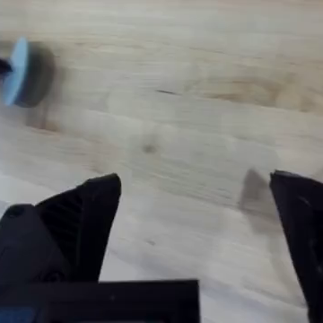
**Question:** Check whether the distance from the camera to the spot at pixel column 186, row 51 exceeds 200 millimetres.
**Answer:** Yep

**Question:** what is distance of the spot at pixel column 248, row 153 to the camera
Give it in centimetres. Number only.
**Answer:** 40.5

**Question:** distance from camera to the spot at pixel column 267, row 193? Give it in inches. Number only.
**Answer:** 15.4

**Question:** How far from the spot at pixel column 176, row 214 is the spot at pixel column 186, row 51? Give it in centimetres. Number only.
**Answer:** 22.5

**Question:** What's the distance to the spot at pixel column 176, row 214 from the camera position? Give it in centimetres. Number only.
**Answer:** 44.6

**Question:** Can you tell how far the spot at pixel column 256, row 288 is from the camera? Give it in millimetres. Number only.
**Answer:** 394

